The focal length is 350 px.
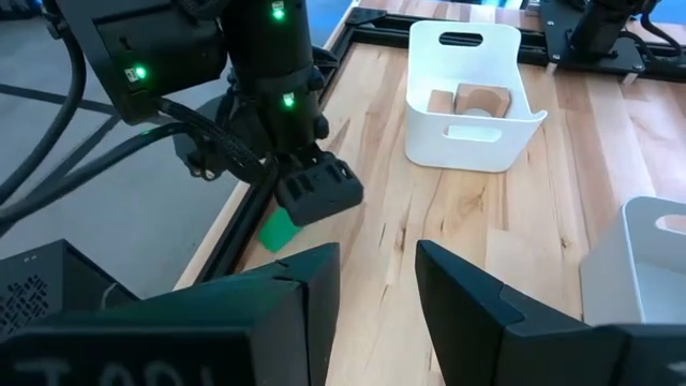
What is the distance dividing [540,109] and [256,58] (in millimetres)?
409

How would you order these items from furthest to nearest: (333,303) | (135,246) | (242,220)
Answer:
1. (135,246)
2. (242,220)
3. (333,303)

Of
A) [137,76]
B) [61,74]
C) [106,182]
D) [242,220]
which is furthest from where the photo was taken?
[61,74]

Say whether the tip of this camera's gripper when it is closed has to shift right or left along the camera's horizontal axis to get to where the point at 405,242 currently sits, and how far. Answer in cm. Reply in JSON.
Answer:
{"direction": "right", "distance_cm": 4.9}

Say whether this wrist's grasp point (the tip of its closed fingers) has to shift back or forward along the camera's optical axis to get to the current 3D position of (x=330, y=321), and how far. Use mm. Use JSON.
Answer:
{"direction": "back", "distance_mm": 26}

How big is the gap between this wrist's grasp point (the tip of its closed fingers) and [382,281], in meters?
0.22

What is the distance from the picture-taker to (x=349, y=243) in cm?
34.6

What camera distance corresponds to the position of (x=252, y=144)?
258 millimetres

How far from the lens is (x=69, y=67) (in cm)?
208.4

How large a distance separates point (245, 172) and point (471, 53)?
37.1 cm

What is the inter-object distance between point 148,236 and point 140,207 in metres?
0.16

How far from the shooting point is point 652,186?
38.4cm

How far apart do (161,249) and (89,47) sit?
124.9 cm

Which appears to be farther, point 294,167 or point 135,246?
point 135,246

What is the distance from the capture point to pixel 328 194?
0.25 m

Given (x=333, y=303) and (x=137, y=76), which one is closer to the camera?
(x=333, y=303)

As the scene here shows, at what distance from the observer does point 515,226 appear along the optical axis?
1.163ft

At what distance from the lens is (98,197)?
142.4cm

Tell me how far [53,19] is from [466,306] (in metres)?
0.24

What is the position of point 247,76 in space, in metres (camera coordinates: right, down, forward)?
(-0.066, -0.080, 0.230)

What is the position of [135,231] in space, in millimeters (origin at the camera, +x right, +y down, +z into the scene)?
(-807, 132, 1318)

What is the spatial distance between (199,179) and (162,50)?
138.3 centimetres

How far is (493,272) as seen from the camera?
1.063 feet

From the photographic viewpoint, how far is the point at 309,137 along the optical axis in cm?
27.3

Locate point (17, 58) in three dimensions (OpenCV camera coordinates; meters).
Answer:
(-2.049, -0.860, 2.146)

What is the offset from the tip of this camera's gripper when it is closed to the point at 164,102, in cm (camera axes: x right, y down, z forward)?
(-11.8, -7.5, 9.6)

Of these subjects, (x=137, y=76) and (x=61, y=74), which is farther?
(x=61, y=74)
